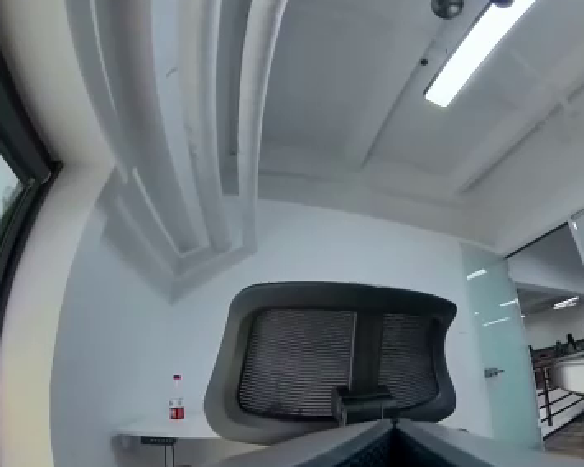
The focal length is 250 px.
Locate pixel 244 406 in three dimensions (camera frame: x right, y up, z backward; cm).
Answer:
(-6.6, -18.3, -24.2)

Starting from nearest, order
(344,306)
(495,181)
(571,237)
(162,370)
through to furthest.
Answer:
(344,306) < (162,370) < (571,237) < (495,181)

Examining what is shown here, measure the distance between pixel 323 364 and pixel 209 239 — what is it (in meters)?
1.702

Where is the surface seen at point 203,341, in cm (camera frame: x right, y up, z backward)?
(-60.9, -65.5, -157.7)

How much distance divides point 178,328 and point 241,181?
100.9 centimetres

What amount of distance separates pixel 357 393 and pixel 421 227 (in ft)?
7.957

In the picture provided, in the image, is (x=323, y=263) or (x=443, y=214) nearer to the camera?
(x=323, y=263)

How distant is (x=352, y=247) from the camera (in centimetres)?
205.0

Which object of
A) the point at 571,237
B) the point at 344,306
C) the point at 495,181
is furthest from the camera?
the point at 495,181

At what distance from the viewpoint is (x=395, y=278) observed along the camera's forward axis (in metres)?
1.933

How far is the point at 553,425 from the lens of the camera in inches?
50.89

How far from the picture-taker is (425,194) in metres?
2.734

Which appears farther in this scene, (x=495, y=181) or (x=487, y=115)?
(x=495, y=181)

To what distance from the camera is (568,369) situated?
7.9 centimetres

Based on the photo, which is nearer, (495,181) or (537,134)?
(537,134)

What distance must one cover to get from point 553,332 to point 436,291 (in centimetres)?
247.2

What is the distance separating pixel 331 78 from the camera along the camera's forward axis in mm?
2074

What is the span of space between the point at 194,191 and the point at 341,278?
115.2 centimetres

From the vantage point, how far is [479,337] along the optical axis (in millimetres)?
1671

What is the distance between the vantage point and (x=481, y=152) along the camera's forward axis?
2.325m

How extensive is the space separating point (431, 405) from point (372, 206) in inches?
96.04

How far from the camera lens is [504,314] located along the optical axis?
182.4 cm

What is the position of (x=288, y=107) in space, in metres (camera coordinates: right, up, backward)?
(-0.080, 1.153, -2.364)
